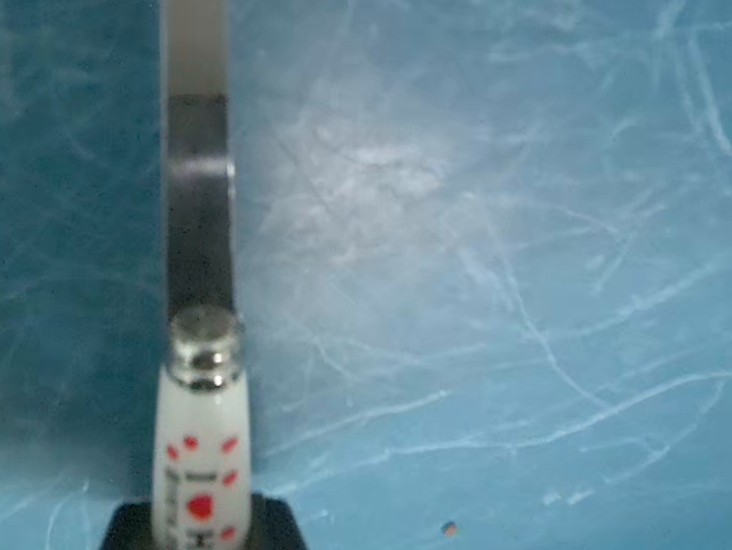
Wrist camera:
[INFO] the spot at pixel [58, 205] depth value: 2.8 in
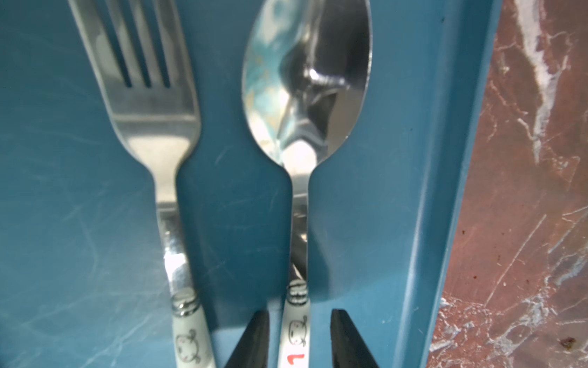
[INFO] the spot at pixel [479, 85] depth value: 3.1 in
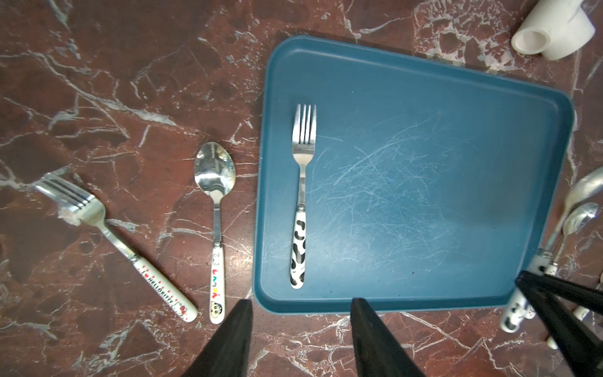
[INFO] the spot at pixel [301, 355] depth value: 10.5 in
